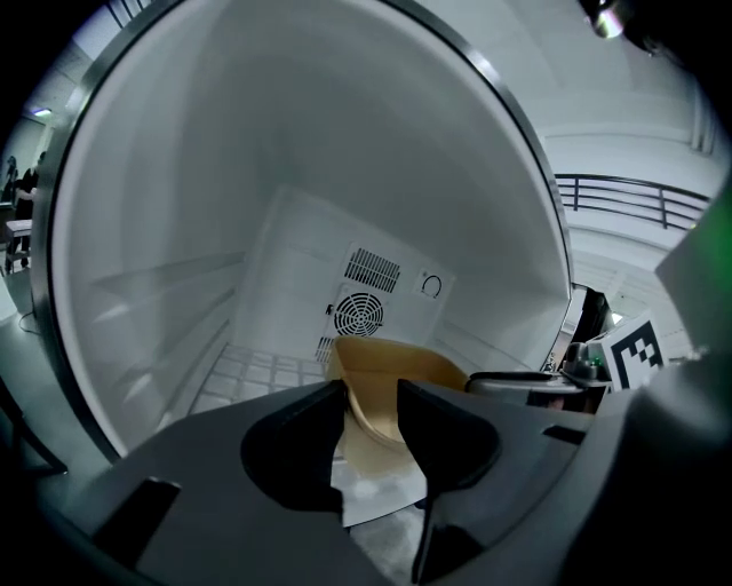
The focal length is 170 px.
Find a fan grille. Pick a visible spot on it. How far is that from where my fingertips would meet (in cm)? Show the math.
Where the fingertips would meet: at (381, 375), depth ≈ 11.0 cm
Fan grille: at (359, 314), depth ≈ 26.2 cm
Ahead = object depth - fingertip depth = 26.2 - 11.0 = 15.2 cm
Right of the fingertips ≈ -2.3 cm
Down from the fingertips ≈ -2.6 cm
Total distance = sqrt(ahead^2 + right^2 + down^2) = sqrt(15.2^2 + (-2.3)^2 + (-2.6)^2) = 15.6 cm
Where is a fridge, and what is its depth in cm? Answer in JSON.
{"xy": [286, 172], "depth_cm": 15.3}
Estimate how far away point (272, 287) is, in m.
0.217
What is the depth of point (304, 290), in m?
0.235
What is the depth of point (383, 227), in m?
0.239
